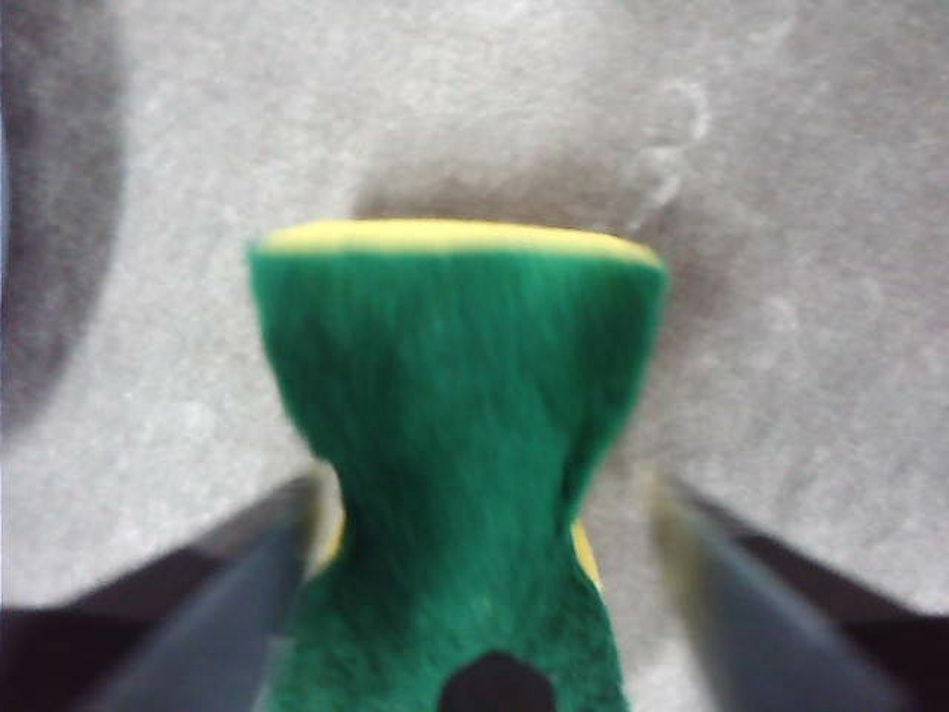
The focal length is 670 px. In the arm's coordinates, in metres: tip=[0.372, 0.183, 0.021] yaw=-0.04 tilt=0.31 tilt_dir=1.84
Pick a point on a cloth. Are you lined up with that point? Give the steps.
Cloth: at (458, 445)
Spot straight below the gripper: (485, 483)
Offset right in the picture ≈ -0.003 m
Offset up in the picture ≈ 0.014 m
Picture right, in the arm's axes = (cos(yaw), sin(yaw)) = (cos(-0.04), sin(-0.04)) = (0.999, -0.040)
Picture up, in the arm's axes = (-sin(yaw), cos(yaw)) = (0.040, 0.999)
Move = offset right × picture right + offset up × picture up = -0.003 × (0.999, -0.040) + 0.014 × (0.040, 0.999) = (-0.002, 0.014) m
Goal = tip + move = (0.372, 0.183) + (-0.002, 0.014) = (0.370, 0.197) m
Distance to move = √((-0.002)² + 0.014²) = 0.014 m
Lined up (within 0.02 m)? 0.014 < 0.02, so yes
